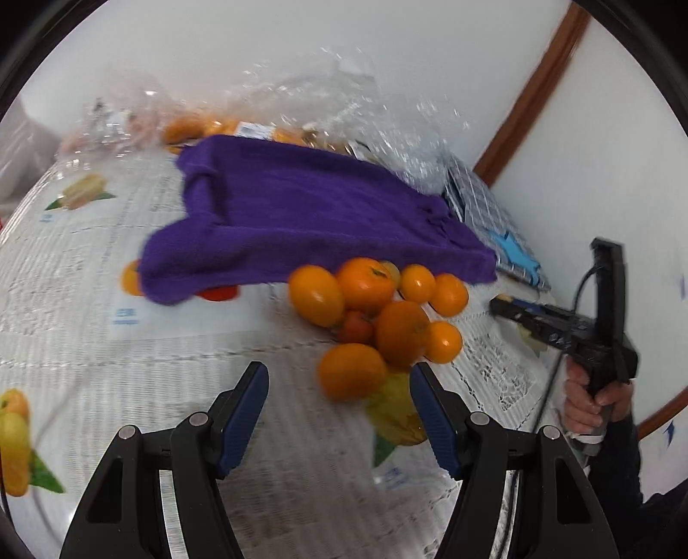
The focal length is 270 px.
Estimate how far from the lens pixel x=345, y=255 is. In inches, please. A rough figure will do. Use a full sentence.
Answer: The depth of pixel x=345, y=255 is 7 in.
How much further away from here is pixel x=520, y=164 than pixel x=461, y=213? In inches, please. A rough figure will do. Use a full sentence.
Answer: The camera's distance to pixel x=520, y=164 is greater than its distance to pixel x=461, y=213 by 6 in.
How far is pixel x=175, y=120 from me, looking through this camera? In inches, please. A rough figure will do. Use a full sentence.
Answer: Relative to the camera, pixel x=175, y=120 sits at a depth of 10 in.
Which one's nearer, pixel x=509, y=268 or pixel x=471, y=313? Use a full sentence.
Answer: In this photo, of pixel x=509, y=268 and pixel x=471, y=313, the one closer to the camera is pixel x=471, y=313.
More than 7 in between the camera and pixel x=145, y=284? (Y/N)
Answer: N.
